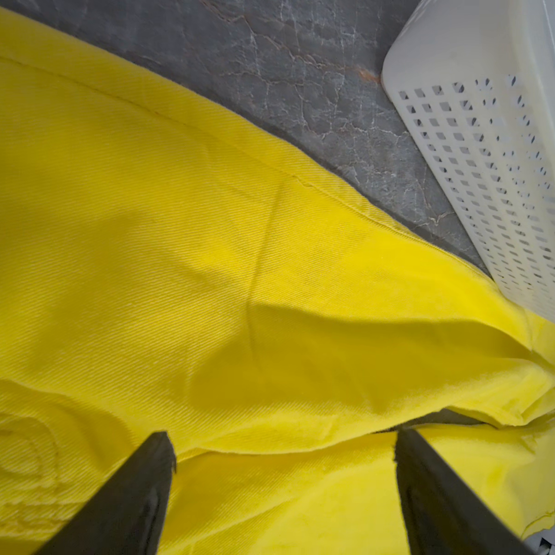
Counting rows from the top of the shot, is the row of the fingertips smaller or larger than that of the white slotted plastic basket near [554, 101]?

The row number is larger for the fingertips.

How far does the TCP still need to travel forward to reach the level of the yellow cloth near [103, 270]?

0.062 metres or so.

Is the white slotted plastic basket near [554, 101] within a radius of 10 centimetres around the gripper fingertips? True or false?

False.

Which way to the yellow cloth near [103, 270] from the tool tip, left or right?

Going by the photo, left.

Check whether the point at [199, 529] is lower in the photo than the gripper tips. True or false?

True.

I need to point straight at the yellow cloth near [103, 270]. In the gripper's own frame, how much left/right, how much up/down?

To center the yellow cloth near [103, 270] on the tool axis, the gripper moves 0.076 metres to the left and 0.026 metres up.

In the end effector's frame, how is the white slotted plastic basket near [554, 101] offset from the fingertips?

Move 0.113 metres to the right, 0.090 metres up and 0.079 metres forward.

